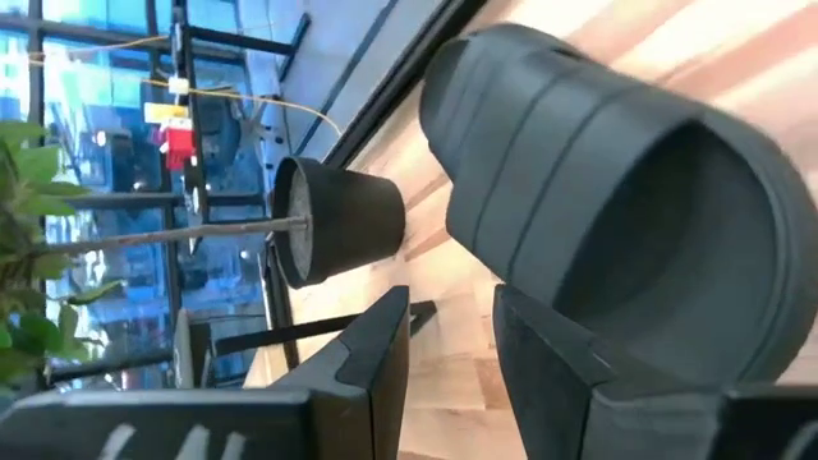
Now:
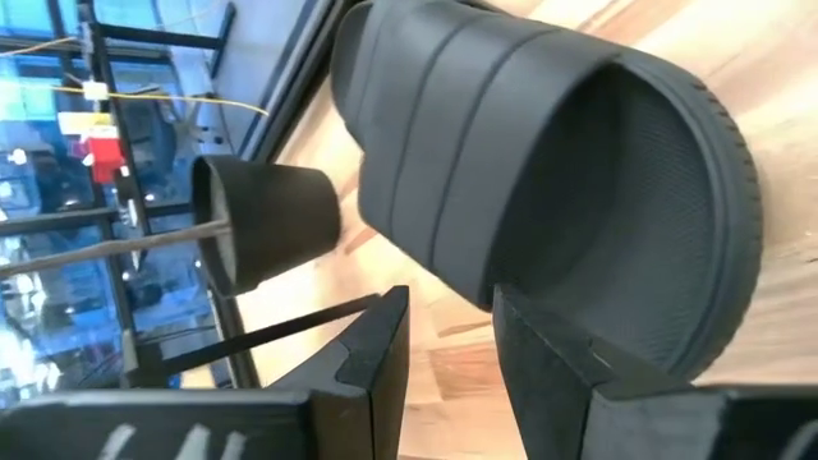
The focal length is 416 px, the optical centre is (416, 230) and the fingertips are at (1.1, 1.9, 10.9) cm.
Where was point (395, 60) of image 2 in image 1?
[496, 103]
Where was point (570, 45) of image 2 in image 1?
[658, 103]
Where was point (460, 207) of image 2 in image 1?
[543, 233]
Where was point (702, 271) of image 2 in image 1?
[762, 306]
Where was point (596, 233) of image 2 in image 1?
[661, 267]
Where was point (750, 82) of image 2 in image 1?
out of view
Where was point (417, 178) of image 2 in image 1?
[505, 203]
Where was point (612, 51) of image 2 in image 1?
[696, 111]
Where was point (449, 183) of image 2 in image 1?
[534, 211]
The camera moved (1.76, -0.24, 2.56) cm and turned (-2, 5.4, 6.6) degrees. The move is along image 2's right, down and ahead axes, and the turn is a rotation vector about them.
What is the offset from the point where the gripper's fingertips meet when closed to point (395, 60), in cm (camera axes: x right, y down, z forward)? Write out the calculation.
Same point in image 1: (496, 103)
Lens distortion: small
With the camera's turn undone = (496, 103) rotated by (2, -5.4, -6.6) degrees = (441, 82)
Disparity in x = 441 - 395 = 46 px
Pixels from centre = 441 - 416 = 25 px
Depth = (focal length * move right - pixels from centre * move ahead) / disparity = (416 * 1.76 - 25 * 2.56) / 46 = (732.16 - 64) / 46 = 668.16 / 46 = 14.5 cm
Right of the camera = (x - centre x) * depth / focal length = (395 - 416) * 14.5 / 416 = -0.7 cm
Down from the camera = (y - centre y) * depth / focal length = (60 - 230) * 14.5 / 416 = -5.9 cm
From the fingertips = (right, down, depth) - fingertips = (-0.7, -5.9, 14.5) - (1.1, 1.9, 10.9) = (-1.8, -7.8, 3.6) cm
If I closed now, would that point be between the fingertips? no
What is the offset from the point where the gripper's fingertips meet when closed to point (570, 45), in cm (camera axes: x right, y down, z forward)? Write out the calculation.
Same point in image 1: (658, 103)
Lens distortion: small
With the camera's turn undone = (658, 103) rotated by (2, -5.4, -6.6) degrees = (595, 69)
Disparity in x = 595 - 570 = 25 px
Pixels from centre = 595 - 416 = 179 px
Depth = (focal length * move right - pixels from centre * move ahead) / disparity = (416 * 1.76 - 179 * 2.56) / 25 = (732.16 - 458.24) / 25 = 273.92 / 25 = 11.0 cm
Right of the camera = (x - centre x) * depth / focal length = (570 - 416) * 11.0 / 416 = 4.1 cm
Down from the camera = (y - centre y) * depth / focal length = (45 - 230) * 11.0 / 416 = -4.9 cm
From the fingertips = (right, down, depth) - fingertips = (4.1, -4.9, 11.0) - (1.1, 1.9, 10.9) = (3.0, -6.8, 0.1) cm
If I closed now, would that point be between the fingertips? no
